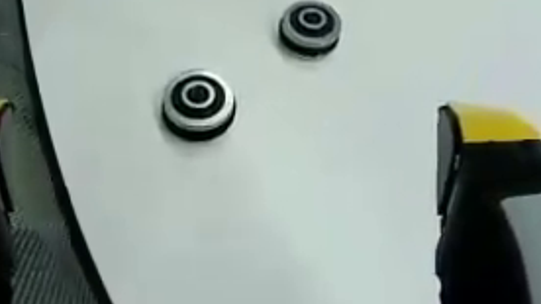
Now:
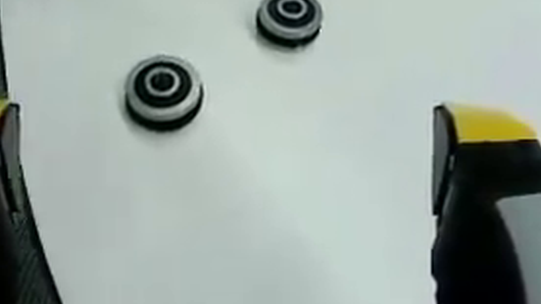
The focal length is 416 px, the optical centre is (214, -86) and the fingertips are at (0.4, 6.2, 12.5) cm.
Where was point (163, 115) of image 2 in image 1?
[200, 126]
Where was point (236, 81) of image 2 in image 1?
[263, 91]
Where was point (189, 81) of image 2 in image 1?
[223, 93]
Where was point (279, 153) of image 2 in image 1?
[308, 157]
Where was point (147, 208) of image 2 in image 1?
[190, 215]
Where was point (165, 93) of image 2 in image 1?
[201, 105]
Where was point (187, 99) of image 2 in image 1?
[221, 110]
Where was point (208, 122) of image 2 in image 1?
[241, 132]
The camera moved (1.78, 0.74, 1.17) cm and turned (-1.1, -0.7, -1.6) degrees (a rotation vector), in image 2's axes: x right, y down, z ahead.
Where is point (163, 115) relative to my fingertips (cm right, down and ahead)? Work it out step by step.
Match in image 1: (200, 126)
Lens distortion: too large to triangulate
Estimated depth ≈ 19.6 cm
Right of the camera ≈ -2.7 cm
Down from the camera ≈ 10.4 cm
From the fingertips = (right, down, depth) − fingertips = (-2.7, 10.4, 19.6) − (0.4, 6.2, 12.5) = (-3.1, 4.2, 7.1) cm
Between the fingers? no
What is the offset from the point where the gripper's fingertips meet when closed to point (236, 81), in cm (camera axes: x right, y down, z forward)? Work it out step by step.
Match in image 1: (263, 91)
Lens distortion: too large to triangulate
Estimated depth ≈ 23.3 cm
Right of the camera ≈ 1.3 cm
Down from the camera ≈ 9.9 cm
From the fingertips = (right, down, depth) − fingertips = (1.3, 9.9, 23.3) − (0.4, 6.2, 12.5) = (0.9, 3.7, 10.8) cm
Between the fingers? no
